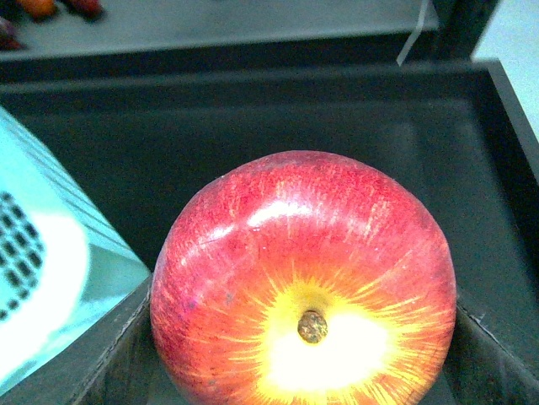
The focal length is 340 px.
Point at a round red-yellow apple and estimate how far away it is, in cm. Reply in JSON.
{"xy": [304, 286], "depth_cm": 6.6}
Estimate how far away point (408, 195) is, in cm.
7.5
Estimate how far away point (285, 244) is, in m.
0.07
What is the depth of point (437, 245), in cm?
7.1
